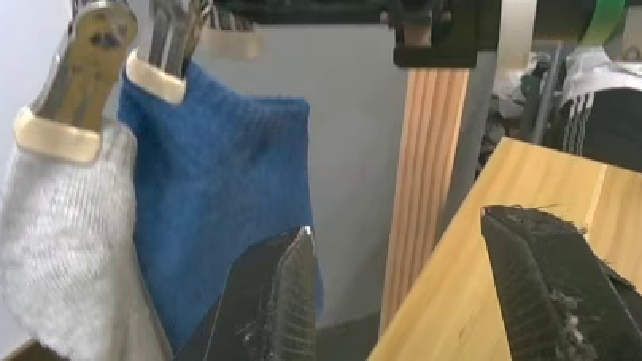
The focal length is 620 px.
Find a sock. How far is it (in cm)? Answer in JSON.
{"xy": [73, 291], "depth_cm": 15.4}
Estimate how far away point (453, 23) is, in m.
0.204
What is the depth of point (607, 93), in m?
0.886
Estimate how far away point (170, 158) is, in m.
0.192
